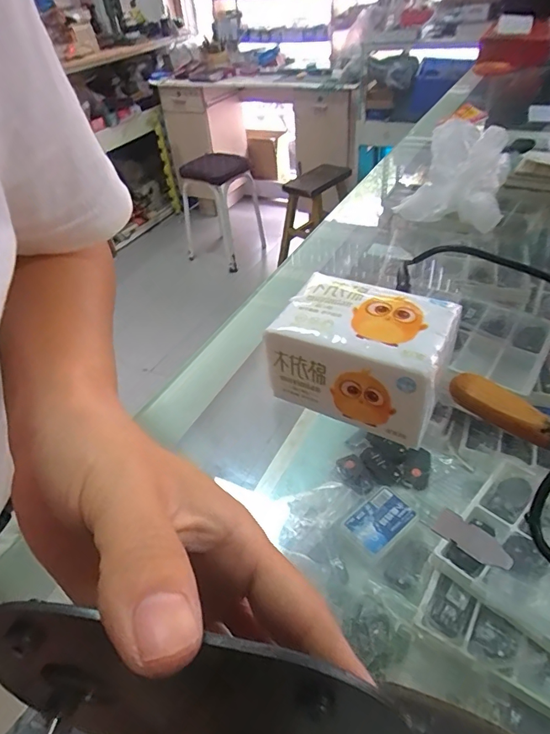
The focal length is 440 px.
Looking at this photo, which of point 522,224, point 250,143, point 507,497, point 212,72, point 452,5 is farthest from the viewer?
point 250,143

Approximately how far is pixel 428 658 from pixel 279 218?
212.9 cm

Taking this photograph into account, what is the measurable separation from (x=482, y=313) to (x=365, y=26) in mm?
1549

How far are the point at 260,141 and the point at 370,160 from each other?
84.7cm

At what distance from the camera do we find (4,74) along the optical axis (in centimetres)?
17.8

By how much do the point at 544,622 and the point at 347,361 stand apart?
0.355m

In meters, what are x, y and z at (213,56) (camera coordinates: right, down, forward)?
(-0.306, -1.557, 2.198)

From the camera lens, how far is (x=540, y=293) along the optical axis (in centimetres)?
71.8

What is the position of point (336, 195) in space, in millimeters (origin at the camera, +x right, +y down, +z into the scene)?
(269, -754, 1932)

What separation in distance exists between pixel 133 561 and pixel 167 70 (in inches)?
105.52

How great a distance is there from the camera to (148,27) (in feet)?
7.444

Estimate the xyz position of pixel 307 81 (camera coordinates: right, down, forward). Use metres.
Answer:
(0.131, -1.153, 1.770)

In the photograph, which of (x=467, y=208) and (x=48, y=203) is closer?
(x=48, y=203)

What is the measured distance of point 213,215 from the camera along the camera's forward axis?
239.1 centimetres

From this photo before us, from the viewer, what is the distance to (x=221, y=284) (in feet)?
7.473

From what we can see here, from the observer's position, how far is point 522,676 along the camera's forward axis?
1.354 feet

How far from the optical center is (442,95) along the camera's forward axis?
1506 mm

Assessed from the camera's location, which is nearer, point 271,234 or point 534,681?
point 534,681

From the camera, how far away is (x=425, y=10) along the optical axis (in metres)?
1.600

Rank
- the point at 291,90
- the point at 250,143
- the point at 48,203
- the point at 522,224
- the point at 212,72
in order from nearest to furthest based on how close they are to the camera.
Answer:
the point at 48,203 < the point at 522,224 < the point at 291,90 < the point at 212,72 < the point at 250,143

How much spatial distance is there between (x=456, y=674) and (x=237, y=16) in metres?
2.736

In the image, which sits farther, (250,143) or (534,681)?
(250,143)

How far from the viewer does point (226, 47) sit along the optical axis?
220.3 centimetres
